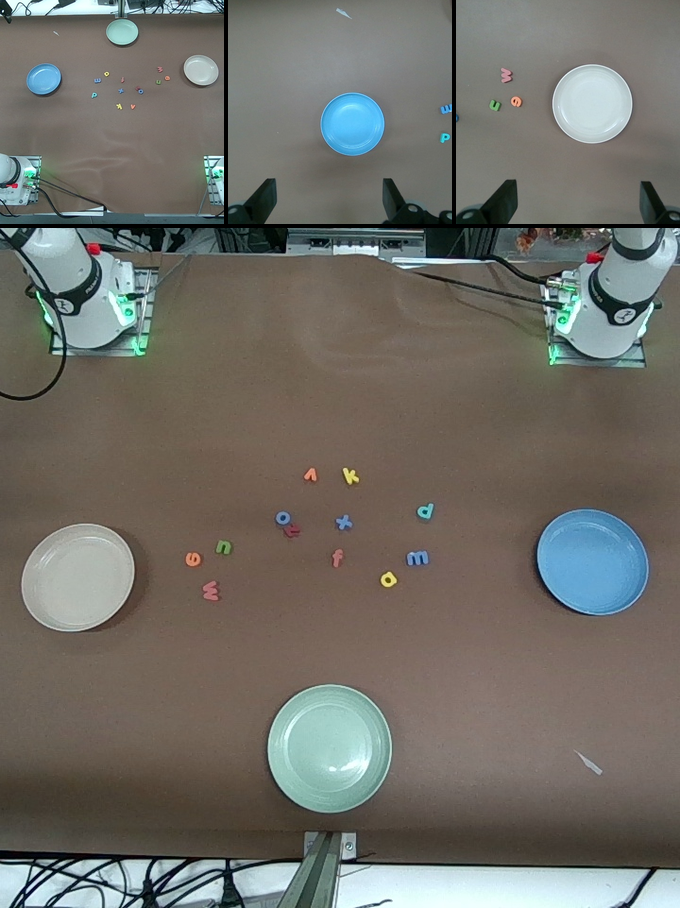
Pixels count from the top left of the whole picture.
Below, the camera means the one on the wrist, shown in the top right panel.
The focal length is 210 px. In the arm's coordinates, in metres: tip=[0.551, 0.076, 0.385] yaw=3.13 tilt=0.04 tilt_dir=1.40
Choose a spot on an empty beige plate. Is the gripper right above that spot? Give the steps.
Empty beige plate: at (593, 103)
Where the gripper would land: (589, 109)
Error right in the picture ≈ 0.010 m
Error up in the picture ≈ 0.017 m
Picture right, in the arm's axes = (cos(yaw), sin(yaw)) = (cos(3.13), sin(3.13)) = (-1.000, 0.012)
Picture up, in the arm's axes = (-sin(yaw), cos(yaw)) = (-0.012, -1.000)
Move = error right × picture right + error up × picture up = 0.010 × (-1.000, 0.012) + 0.017 × (-0.012, -1.000) = (-0.010, -0.017) m
Goal = tip + move = (0.551, 0.076) + (-0.010, -0.017) = (0.541, 0.059) m
Distance to move = √((-0.010)² + (-0.017)²) = 0.01972 m
Lined up (within 0.02 m)? 0.01972 < 0.02, so yes
